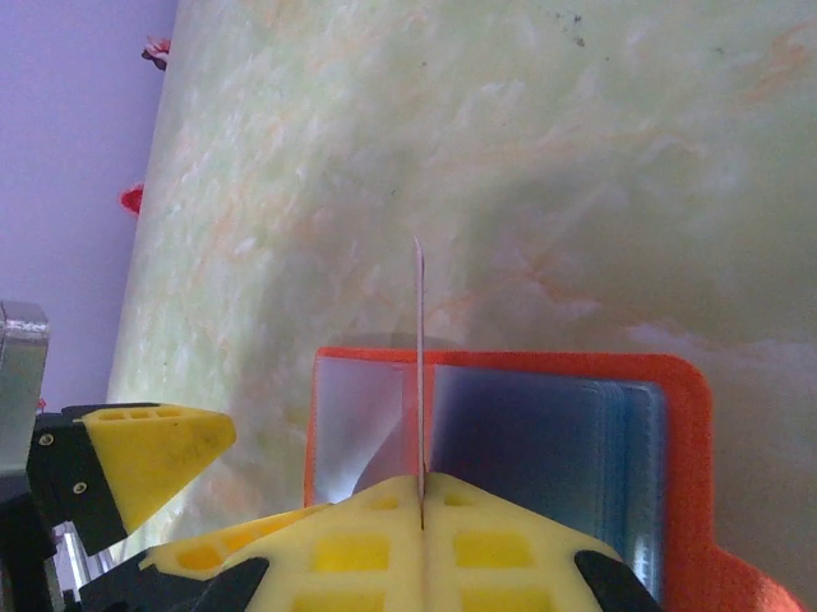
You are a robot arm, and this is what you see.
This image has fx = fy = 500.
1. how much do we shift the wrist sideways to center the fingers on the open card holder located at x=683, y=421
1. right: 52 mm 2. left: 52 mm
1
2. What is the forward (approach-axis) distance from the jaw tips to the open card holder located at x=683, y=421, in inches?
0.4 in.
